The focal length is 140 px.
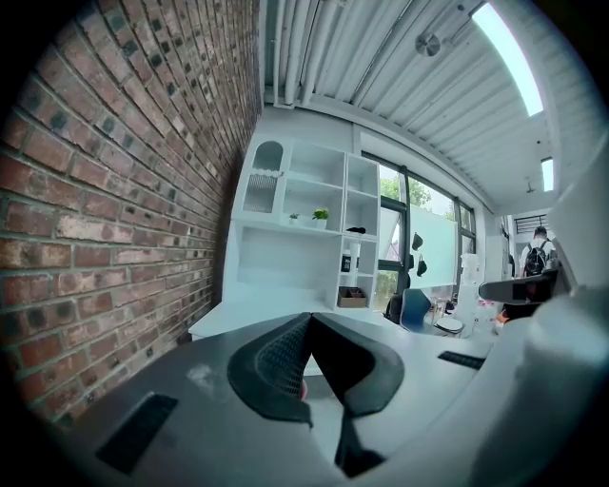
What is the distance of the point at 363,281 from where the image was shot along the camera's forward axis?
101.4 cm

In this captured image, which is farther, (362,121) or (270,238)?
(362,121)

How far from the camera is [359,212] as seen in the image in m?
1.185

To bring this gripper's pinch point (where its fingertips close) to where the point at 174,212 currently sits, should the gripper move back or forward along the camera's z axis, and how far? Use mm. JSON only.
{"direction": "forward", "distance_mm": 326}

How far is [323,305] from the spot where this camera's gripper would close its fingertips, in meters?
0.912

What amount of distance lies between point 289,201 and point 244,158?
0.569 metres

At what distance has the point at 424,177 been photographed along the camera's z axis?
190.4 cm

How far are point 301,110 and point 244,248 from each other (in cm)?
158.0

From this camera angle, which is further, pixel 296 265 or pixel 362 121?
pixel 362 121

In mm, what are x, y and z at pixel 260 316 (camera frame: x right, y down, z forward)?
(-235, 368, 659)

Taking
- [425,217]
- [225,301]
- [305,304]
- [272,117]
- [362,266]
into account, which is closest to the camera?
[225,301]

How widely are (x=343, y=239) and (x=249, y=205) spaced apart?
1.990ft

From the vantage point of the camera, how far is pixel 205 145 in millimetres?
516

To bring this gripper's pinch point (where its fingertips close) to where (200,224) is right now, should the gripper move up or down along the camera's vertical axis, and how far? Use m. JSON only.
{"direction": "up", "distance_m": 0.148}

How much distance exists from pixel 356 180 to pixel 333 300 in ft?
3.390

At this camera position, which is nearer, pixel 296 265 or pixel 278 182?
pixel 278 182

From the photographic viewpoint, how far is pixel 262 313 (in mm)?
696

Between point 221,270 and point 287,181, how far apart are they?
0.823 m

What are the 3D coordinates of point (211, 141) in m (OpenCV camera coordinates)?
(-0.481, -0.514, 0.557)

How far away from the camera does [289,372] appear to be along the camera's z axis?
7.4 centimetres

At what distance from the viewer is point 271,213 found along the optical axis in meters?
0.811

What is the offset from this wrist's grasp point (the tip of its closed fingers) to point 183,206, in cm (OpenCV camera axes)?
(-52.5, -20.5, 37.3)

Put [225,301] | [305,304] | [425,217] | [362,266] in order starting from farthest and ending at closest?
[425,217], [362,266], [305,304], [225,301]

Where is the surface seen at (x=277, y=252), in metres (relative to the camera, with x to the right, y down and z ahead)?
(-0.237, 0.076, 1.129)

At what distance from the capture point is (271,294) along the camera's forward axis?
1.007 metres

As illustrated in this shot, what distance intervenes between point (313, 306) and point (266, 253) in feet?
1.761

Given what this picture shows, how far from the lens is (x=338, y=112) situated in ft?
4.072
